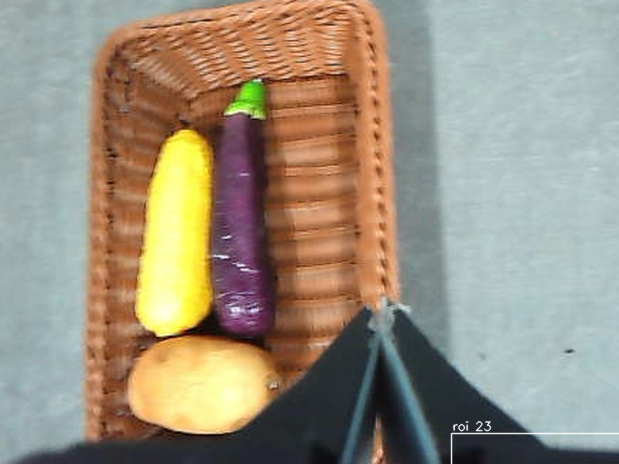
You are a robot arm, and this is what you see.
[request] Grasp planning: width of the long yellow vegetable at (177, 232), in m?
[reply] 0.041
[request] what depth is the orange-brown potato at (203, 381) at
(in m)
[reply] 0.362
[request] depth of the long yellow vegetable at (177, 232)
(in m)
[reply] 0.398
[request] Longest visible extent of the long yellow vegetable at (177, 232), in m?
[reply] 0.125
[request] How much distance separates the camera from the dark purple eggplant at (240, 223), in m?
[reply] 0.394
